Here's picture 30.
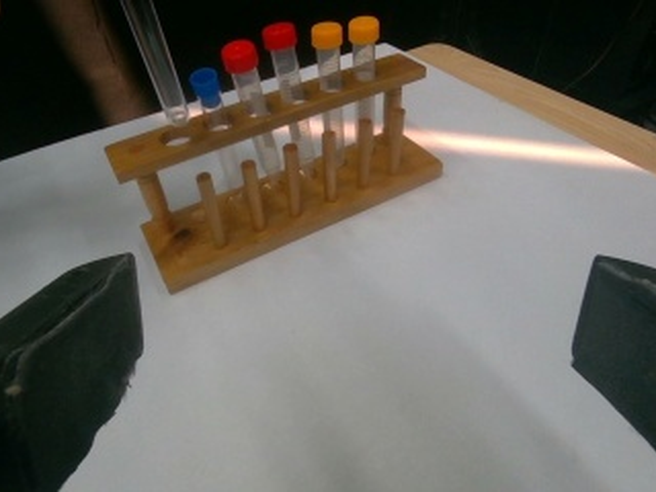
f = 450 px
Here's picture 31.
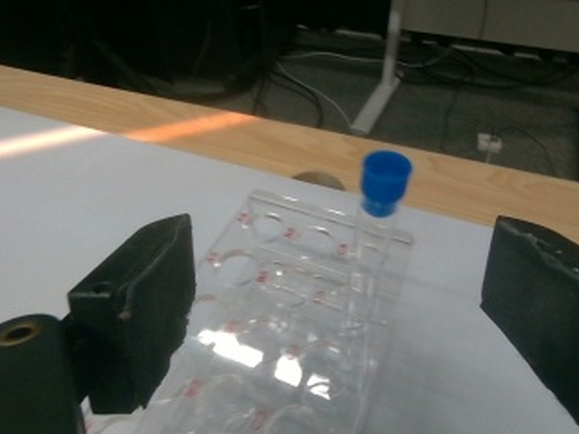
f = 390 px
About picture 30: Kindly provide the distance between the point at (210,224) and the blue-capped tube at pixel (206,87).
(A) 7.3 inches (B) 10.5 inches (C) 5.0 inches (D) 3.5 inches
(D) 3.5 inches
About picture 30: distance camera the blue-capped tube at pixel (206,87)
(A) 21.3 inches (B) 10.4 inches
(B) 10.4 inches
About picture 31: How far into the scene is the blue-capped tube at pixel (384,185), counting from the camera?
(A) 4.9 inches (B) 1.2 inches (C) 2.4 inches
(A) 4.9 inches
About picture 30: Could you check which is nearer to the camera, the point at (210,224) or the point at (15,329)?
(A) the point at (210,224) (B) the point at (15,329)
(B) the point at (15,329)
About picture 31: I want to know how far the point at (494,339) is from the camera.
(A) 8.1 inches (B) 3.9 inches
(A) 8.1 inches
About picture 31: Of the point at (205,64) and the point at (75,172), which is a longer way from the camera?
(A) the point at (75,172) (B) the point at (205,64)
(B) the point at (205,64)
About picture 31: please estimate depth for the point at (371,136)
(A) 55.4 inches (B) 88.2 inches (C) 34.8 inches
(A) 55.4 inches
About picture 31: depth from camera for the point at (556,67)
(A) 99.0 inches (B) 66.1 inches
(B) 66.1 inches
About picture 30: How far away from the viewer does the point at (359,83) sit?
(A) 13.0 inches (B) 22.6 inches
(A) 13.0 inches
